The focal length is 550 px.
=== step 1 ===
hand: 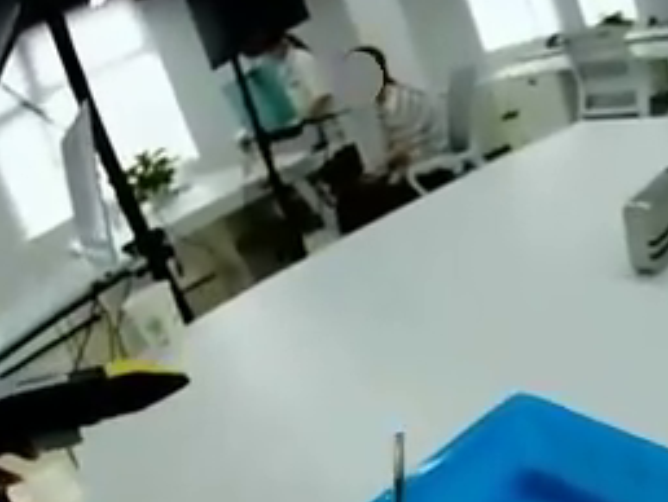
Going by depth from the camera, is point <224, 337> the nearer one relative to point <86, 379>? No
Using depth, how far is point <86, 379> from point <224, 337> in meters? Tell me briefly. 0.40 meters
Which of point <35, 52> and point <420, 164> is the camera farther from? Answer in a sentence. Point <35, 52> is further away.
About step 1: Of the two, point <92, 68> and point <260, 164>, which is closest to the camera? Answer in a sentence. Point <260, 164> is in front.
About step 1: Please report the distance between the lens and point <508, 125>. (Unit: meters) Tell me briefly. Close to 3.54 meters.
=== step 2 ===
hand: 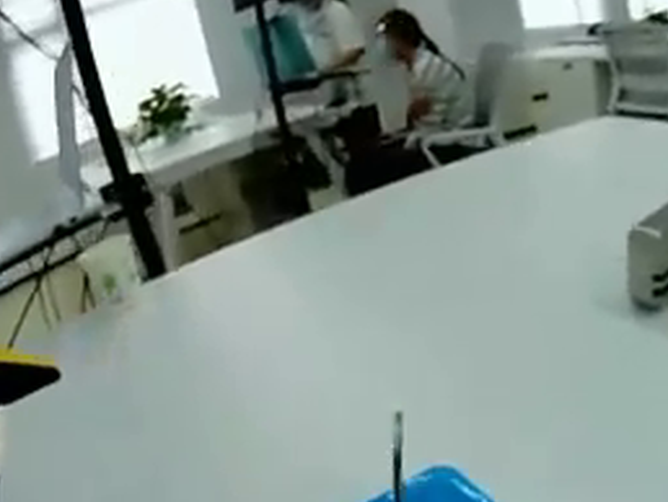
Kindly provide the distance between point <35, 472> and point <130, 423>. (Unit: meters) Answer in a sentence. I get 0.09 meters.
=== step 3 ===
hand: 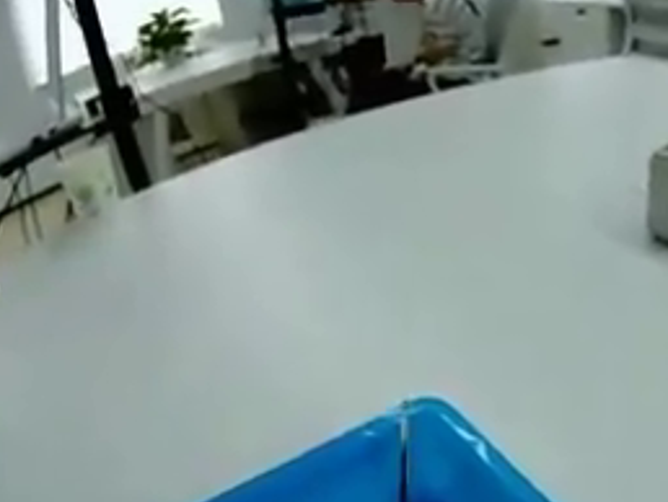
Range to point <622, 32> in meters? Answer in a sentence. It's roughly 2.56 meters from the lens.
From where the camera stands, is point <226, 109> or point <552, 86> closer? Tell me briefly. Point <552, 86>.
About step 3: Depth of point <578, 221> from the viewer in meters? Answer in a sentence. I'd estimate 0.38 meters.
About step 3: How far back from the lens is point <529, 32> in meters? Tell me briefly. Somewhere near 3.31 meters.
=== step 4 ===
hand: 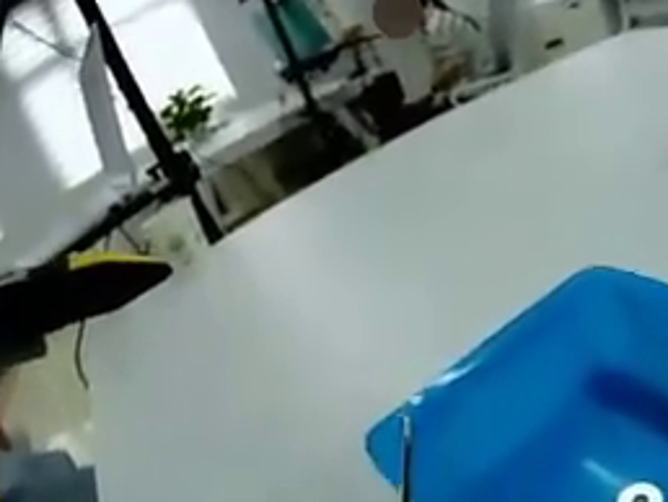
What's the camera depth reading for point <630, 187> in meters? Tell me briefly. Depth: 0.37 meters.
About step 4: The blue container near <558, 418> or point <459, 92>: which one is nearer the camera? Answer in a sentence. The nearer one is the blue container near <558, 418>.
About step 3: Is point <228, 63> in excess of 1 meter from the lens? Yes
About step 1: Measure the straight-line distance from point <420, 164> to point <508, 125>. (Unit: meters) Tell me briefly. Roughly 1.61 meters.
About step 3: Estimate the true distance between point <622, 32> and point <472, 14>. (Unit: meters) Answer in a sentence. I get 1.22 meters.
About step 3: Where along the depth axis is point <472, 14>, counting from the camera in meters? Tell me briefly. 1.98 meters.
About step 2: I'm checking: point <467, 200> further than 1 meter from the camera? No
